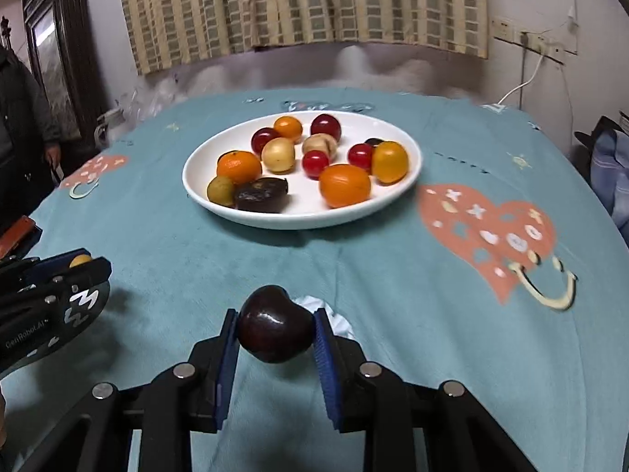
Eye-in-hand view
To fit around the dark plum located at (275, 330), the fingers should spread 3.1 centimetres.
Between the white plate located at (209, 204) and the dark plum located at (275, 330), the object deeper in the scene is the white plate.
